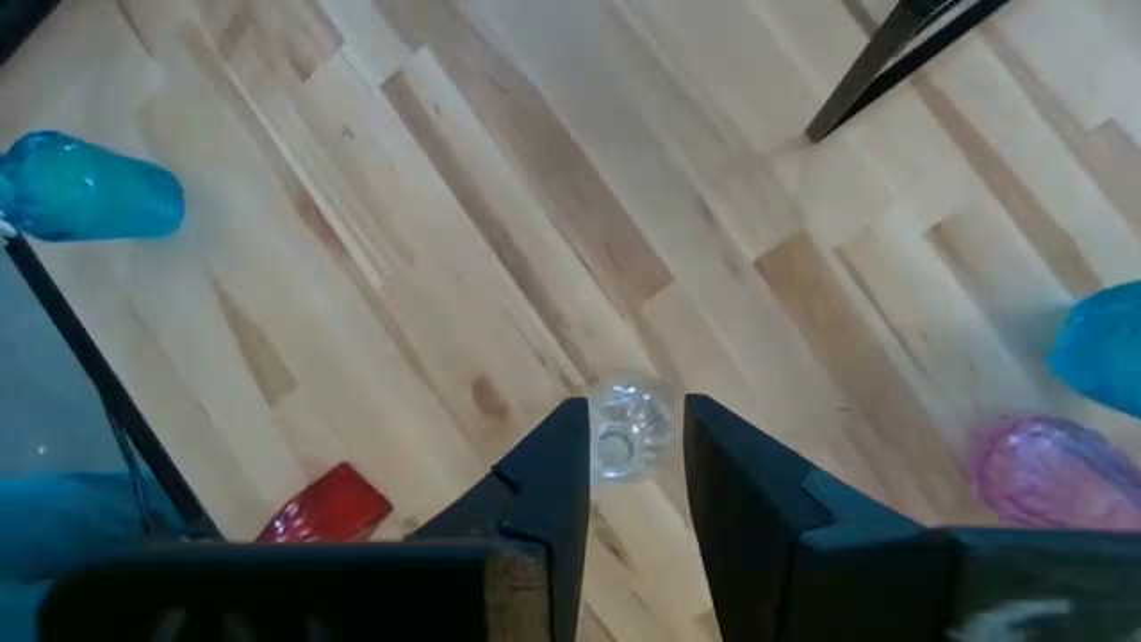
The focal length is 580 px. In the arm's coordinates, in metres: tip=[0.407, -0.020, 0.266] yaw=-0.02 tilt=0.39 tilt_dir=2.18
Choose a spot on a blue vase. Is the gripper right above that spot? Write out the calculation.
Blue vase: at (1095, 357)
Going straight down, the gripper lands at: (697, 332)
Offset right in the picture ≈ 0.196 m
Offset up in the picture ≈ -0.006 m
Picture right, in the arm's axes = (cos(yaw), sin(yaw)) = (cos(-0.02), sin(-0.02)) = (1.000, -0.020)
Picture up, in the arm's axes = (-sin(yaw), cos(yaw)) = (0.020, 1.000)
Move = offset right · picture right + offset up · picture up = 0.196 · (1.000, -0.020) + (-0.006) · (0.020, 1.000) = (0.196, -0.010) m
New position = tip + move = (0.407, -0.020) + (0.196, -0.010) = (0.603, -0.030) m
Length of the move = √(0.196² + (-0.010)²) = 0.196 m
Lined up (within 0.02 m)? 0.196 ≥ 0.02, so no
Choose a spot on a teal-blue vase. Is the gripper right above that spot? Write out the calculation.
Teal-blue vase: at (84, 193)
Going straight down, the gripper lands at: (697, 332)
Offset right in the picture ≈ -0.383 m
Offset up in the picture ≈ 0.088 m
Picture right, in the arm's axes = (cos(yaw), sin(yaw)) = (cos(-0.02), sin(-0.02)) = (1.000, -0.020)
Picture up, in the arm's axes = (-sin(yaw), cos(yaw)) = (0.020, 1.000)
Move = offset right · picture right + offset up · picture up = -0.383 · (1.000, -0.020) + 0.088 · (0.020, 1.000) = (-0.381, 0.096) m
New position = tip + move = (0.407, -0.020) + (-0.381, 0.096) = (0.026, 0.076) m
Length of the move = √((-0.381)² + 0.096²) = 0.393 m
Lined up (within 0.02 m)? 0.393 ≥ 0.02, so no
